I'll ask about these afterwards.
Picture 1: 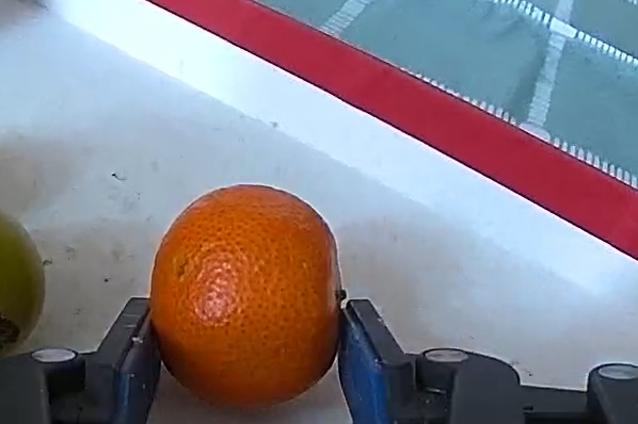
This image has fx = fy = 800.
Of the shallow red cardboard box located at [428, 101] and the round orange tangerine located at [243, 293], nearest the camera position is the round orange tangerine.
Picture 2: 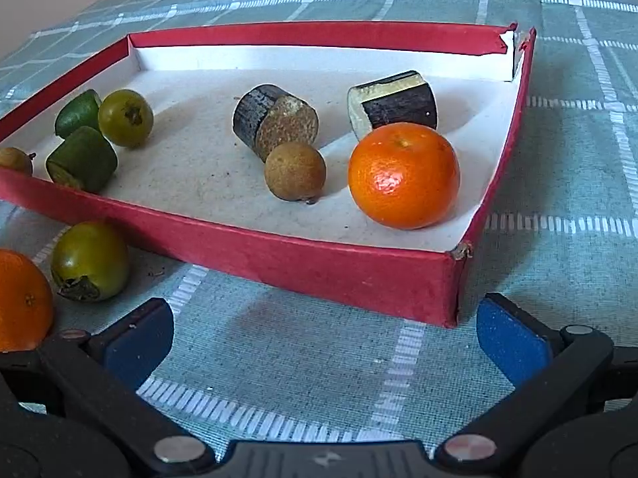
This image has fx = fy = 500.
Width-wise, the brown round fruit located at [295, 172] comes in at 2.7 cm.
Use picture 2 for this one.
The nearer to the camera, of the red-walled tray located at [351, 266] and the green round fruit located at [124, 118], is the red-walled tray.
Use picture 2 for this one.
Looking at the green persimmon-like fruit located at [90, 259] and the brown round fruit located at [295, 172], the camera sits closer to the green persimmon-like fruit.
